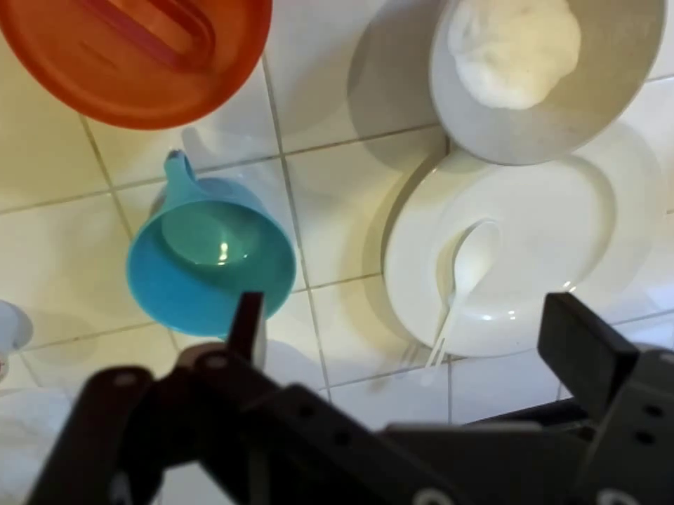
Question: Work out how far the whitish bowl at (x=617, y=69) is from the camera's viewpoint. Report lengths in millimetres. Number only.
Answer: 299

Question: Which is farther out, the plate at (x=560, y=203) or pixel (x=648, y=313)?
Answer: pixel (x=648, y=313)

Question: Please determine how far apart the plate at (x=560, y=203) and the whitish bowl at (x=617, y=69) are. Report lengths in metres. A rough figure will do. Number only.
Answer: 0.11

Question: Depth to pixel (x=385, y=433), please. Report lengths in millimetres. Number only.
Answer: 98

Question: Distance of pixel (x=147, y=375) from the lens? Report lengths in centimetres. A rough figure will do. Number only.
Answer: 11

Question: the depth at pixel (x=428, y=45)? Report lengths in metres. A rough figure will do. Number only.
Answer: 0.31

